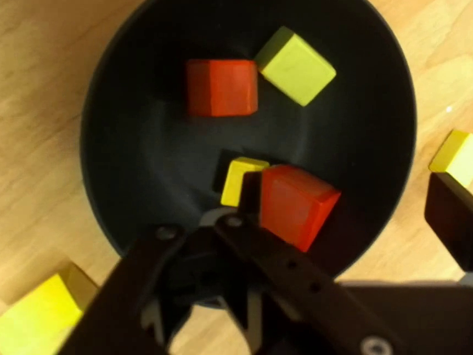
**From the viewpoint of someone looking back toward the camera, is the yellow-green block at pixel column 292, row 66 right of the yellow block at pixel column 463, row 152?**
Yes.

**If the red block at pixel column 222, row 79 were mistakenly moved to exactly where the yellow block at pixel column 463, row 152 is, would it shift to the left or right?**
Right.

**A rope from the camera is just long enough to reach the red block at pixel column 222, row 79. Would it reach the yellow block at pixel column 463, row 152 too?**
No.

